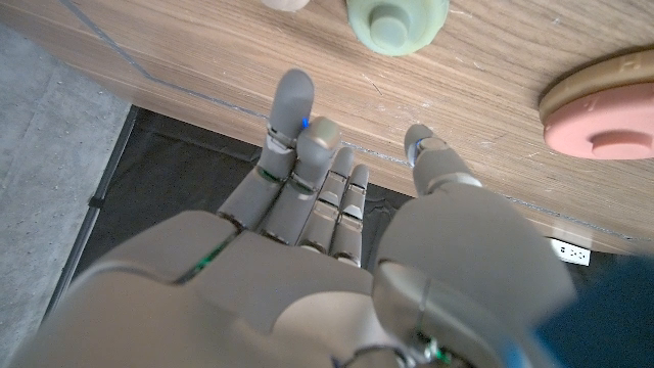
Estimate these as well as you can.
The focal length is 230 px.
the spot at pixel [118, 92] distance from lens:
56.0cm
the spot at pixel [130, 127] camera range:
65.1cm
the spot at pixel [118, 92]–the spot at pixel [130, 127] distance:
11.7cm
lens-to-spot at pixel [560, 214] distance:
46.6cm
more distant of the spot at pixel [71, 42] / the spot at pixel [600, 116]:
the spot at pixel [71, 42]
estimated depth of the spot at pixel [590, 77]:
15.2cm
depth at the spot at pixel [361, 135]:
38.0cm
